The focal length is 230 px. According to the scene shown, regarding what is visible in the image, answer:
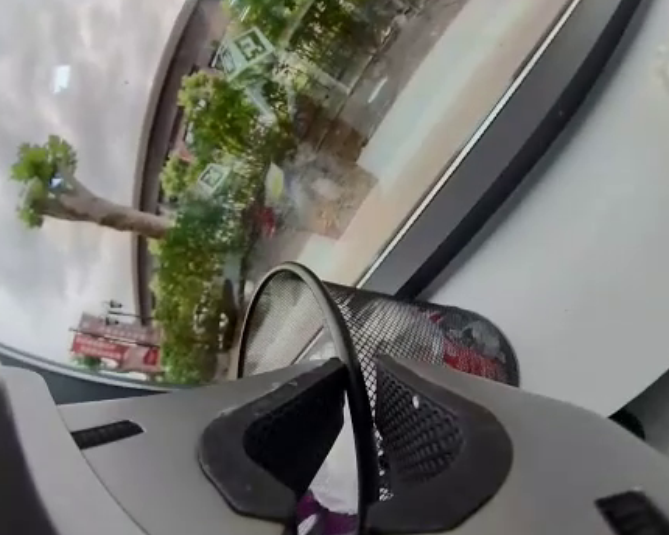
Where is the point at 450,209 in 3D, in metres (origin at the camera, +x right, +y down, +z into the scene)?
(0.167, -0.083, 0.309)

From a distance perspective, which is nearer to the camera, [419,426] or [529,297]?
[419,426]

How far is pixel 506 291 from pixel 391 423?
0.274 meters

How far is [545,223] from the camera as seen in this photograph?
0.232 metres

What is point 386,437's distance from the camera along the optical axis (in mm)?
93

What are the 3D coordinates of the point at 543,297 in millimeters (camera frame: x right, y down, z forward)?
(254, 43, 227)

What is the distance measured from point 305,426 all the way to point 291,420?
0.011 m

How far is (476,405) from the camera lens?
6.1 centimetres

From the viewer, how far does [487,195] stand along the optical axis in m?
0.270

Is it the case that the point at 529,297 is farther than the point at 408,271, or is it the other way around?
the point at 408,271

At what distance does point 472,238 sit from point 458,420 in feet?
1.078

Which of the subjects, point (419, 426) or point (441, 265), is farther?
point (441, 265)

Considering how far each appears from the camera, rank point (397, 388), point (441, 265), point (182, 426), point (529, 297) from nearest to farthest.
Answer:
point (182, 426) < point (397, 388) < point (529, 297) < point (441, 265)

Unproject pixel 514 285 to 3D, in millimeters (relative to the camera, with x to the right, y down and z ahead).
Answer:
(235, 28, 262)

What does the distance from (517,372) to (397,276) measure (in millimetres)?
222

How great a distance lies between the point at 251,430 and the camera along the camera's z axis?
0.204 feet

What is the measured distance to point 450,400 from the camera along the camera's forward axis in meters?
0.066

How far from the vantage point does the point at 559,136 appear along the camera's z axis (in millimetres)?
209

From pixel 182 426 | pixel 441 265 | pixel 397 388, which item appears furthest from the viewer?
pixel 441 265

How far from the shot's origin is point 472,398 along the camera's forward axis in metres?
0.065

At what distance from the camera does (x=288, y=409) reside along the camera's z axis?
76 millimetres

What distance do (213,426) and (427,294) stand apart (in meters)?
0.369

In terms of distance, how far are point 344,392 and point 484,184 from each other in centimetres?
30.5
